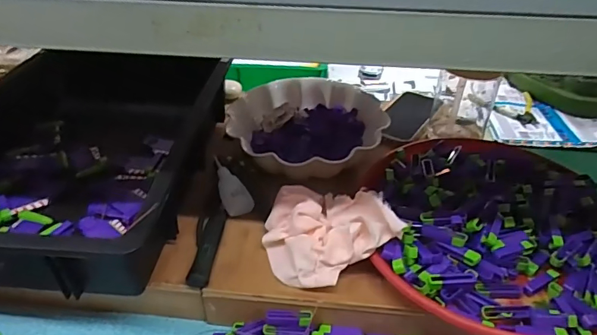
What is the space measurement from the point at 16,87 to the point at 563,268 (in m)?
0.74

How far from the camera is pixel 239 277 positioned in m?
0.47

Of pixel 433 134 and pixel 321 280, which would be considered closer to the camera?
pixel 321 280

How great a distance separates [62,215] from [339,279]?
0.34 metres

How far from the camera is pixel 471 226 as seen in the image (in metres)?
0.47

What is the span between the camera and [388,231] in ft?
1.45

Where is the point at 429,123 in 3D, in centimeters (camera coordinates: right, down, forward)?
(20.3, -6.8, 68.6)

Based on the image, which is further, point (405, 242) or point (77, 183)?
point (77, 183)

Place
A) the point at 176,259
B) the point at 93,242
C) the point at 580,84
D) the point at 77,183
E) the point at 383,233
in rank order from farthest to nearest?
the point at 580,84 > the point at 77,183 > the point at 176,259 > the point at 383,233 > the point at 93,242

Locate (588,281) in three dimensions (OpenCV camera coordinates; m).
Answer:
(0.296, 0.117, 0.451)

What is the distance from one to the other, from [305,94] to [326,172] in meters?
0.17

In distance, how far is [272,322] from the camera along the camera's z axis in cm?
45.3

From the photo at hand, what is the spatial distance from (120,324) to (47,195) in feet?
0.63

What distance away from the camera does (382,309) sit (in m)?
0.45

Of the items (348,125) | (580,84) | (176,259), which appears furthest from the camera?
(580,84)

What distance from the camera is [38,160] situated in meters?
0.61

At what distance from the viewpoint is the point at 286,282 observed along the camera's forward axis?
45.3cm

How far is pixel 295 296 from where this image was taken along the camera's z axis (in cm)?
44.8

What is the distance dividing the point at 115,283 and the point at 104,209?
139 mm

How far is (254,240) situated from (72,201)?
23.5 centimetres

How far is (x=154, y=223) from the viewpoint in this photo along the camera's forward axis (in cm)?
41.1

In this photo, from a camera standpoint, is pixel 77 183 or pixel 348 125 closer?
pixel 77 183

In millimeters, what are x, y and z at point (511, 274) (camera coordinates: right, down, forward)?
(221, 111, 458)
